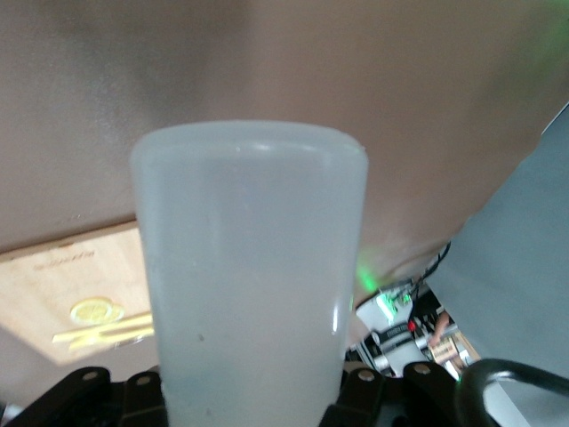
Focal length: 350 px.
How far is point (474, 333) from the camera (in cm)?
184.1
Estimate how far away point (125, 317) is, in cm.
60.4
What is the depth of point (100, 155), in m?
0.36
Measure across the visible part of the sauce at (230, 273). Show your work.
True span: about 7.3 cm
Opposite edges: (147, 273), (354, 273)
Apparent span = 354 - 147 = 207 px
